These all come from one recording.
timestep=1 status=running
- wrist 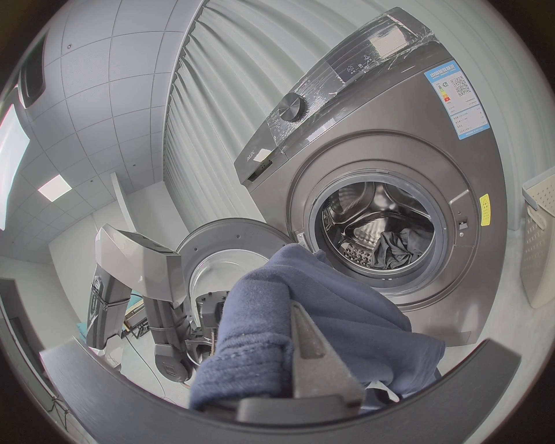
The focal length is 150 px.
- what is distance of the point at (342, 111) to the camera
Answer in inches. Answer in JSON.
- {"estimate_in": 8.2}
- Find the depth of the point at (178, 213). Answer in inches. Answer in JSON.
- {"estimate_in": 128.7}
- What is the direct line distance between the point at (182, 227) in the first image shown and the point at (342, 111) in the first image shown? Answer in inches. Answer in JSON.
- {"estimate_in": 153.7}
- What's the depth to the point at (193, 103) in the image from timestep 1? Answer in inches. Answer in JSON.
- {"estimate_in": 47.1}
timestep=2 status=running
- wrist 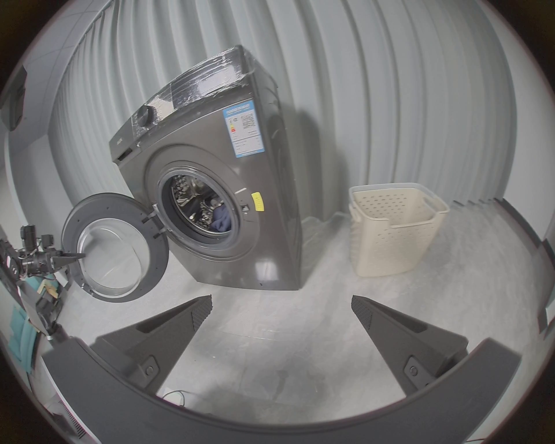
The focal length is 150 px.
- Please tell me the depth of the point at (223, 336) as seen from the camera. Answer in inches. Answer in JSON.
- {"estimate_in": 20.7}
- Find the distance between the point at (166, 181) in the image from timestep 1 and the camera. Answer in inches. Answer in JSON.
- {"estimate_in": 119.7}
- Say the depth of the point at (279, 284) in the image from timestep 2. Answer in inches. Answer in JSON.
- {"estimate_in": 24.8}
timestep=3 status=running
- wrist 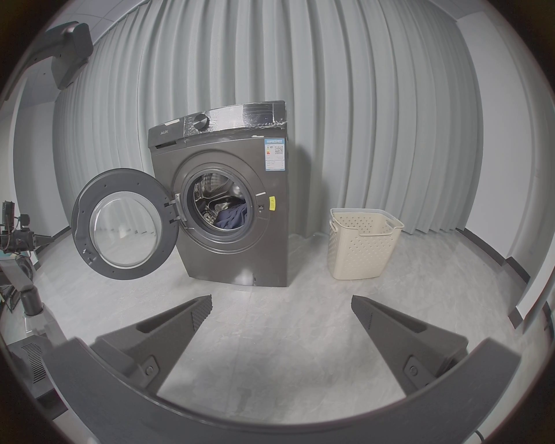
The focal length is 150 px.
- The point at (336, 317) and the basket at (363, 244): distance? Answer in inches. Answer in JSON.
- {"estimate_in": 14.9}
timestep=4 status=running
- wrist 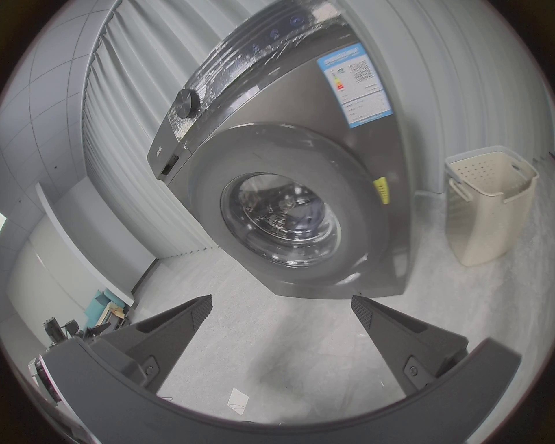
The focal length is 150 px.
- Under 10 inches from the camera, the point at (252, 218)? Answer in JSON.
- {"estimate": false}
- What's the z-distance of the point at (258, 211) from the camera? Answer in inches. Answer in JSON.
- {"estimate_in": 19.0}
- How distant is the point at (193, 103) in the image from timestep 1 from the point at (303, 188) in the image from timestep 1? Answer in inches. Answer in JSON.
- {"estimate_in": 68.1}
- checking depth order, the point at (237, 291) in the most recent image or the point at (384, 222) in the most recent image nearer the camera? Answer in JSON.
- {"estimate": "point at (384, 222) in the most recent image"}
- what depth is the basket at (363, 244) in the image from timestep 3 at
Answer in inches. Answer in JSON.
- {"estimate_in": 26.8}
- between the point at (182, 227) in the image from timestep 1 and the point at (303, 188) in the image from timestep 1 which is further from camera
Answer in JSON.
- {"estimate": "point at (182, 227) in the image from timestep 1"}
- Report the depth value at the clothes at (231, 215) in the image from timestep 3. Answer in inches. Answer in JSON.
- {"estimate_in": 29.9}
